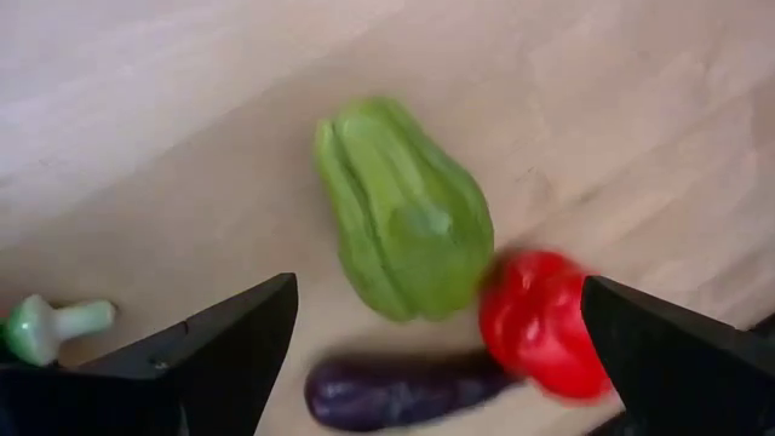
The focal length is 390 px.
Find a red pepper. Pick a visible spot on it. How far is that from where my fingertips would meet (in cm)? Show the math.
Where the fingertips would meet: pixel (427, 290), depth ≈ 11.0 cm
Red pepper: pixel (541, 321), depth ≈ 18.8 cm
Ahead = object depth - fingertip depth = 18.8 - 11.0 = 7.8 cm
Right of the fingertips ≈ 6.2 cm
Down from the fingertips ≈ 2.9 cm
Straight-line distance = √(ahead² + right² + down²) = √(7.8² + 6.2² + 2.9²) = 10.4 cm
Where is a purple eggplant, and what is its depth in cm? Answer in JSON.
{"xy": [400, 388], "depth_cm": 21.7}
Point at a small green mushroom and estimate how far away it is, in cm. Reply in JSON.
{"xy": [50, 327], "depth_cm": 16.7}
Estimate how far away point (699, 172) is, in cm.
25.8
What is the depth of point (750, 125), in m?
0.252
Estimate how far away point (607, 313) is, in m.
0.082
